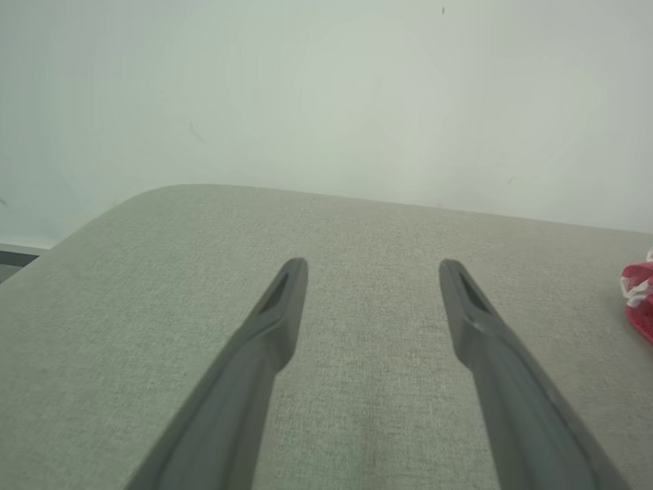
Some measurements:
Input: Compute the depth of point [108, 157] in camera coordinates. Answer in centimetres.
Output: 65.0
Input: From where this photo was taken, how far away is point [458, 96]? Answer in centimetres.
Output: 51.4
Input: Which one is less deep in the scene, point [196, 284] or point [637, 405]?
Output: point [637, 405]
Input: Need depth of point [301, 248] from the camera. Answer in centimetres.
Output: 32.0
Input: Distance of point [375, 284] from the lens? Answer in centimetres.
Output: 27.5
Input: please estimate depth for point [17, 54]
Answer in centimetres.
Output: 56.6
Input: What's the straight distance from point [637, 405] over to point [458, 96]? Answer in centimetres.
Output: 47.6
